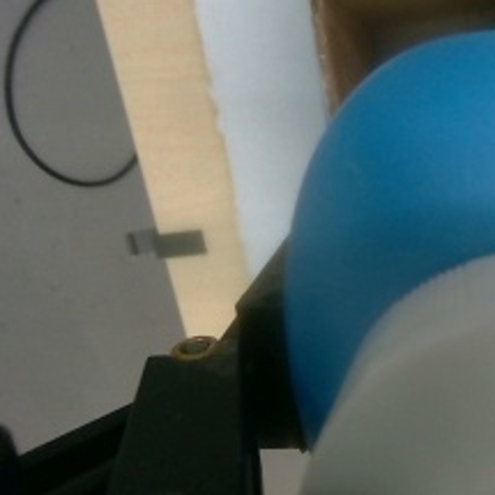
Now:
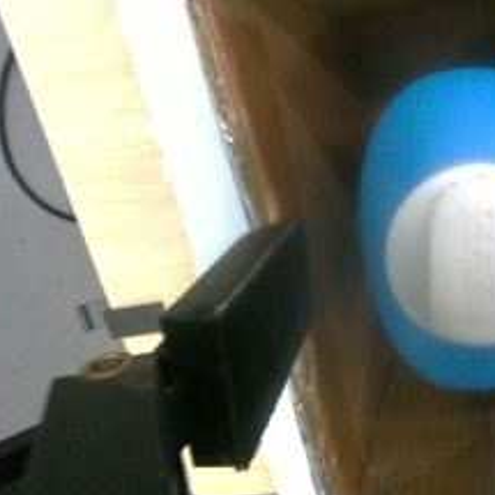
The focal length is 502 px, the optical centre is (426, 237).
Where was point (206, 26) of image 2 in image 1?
[317, 27]
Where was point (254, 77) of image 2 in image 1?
[333, 56]
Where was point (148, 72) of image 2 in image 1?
[211, 49]
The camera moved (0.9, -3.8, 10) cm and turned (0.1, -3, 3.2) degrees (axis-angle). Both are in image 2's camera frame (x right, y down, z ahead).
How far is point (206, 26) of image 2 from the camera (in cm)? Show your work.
In image 1: (317, 27)
Lens distortion: small
Without the rotation = (317, 27) rotated by (-0.1, 3, -3.2) degrees = (333, 36)
Shift in x = 333 − 206 = 127 px
Pixels from centre = 333 − 426 = -93 px
Depth = (focal length × move right − pixels from centre × move ahead) ÷ shift = (502 × 0.9 − (-93) × 10) ÷ 127 = (451.8 − (-930)) ÷ 127 = 1381.8 ÷ 127 = 10.9 cm
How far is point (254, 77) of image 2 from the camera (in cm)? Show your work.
In image 1: (333, 56)
Lens distortion: small
Without the rotation = (333, 56) rotated by (-0.1, 3, -3.2) degrees = (350, 63)
Shift in x = 350 − 254 = 96 px
Pixels from centre = 350 − 426 = -76 px
Depth = (focal length × move right − pixels from centre × move ahead) ÷ shift = (502 × 0.9 − (-76) × 10) ÷ 96 = (451.8 − (-760)) ÷ 96 = 1211.8 ÷ 96 = 12.6 cm
